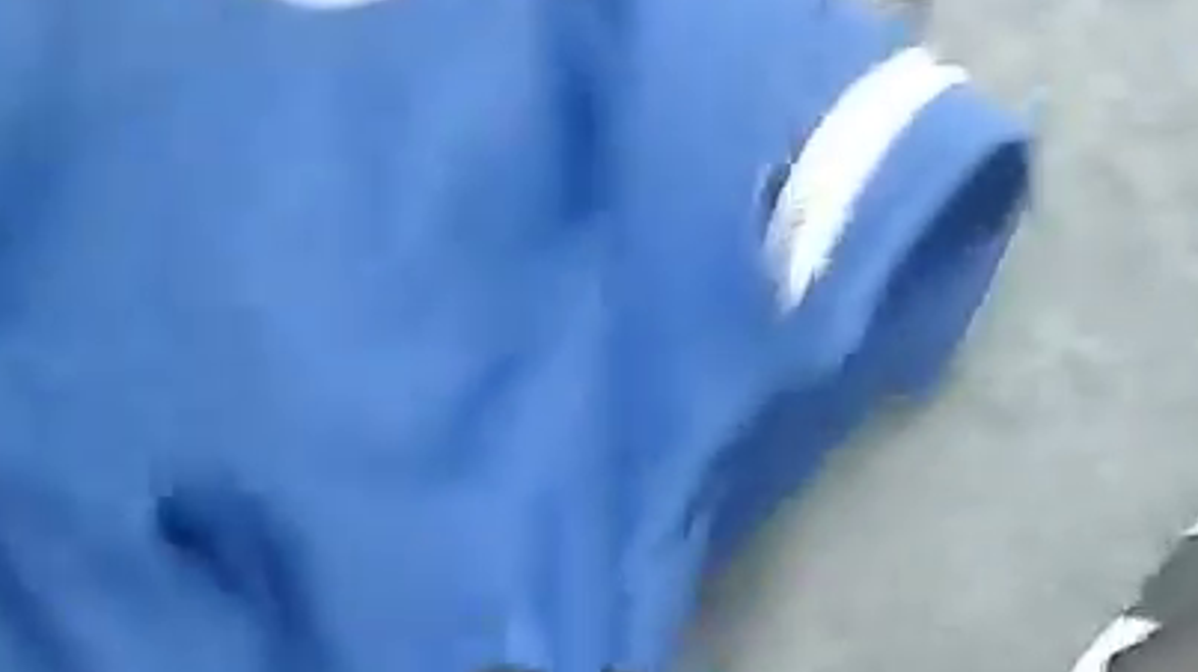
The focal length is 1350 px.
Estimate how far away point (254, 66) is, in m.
0.234
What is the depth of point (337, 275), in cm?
23.7
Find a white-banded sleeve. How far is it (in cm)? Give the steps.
Pixel: (872, 159)
Edges: (603, 267), (1009, 238)
Size in the image = √((1009 − 603)² + (267 − 238)²) = 407 px
True size ≈ 7.3 cm
Distance = focal length × true size / size in the image = 1350 × 7.3 / 407 = 24.2 cm
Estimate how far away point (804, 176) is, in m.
0.232
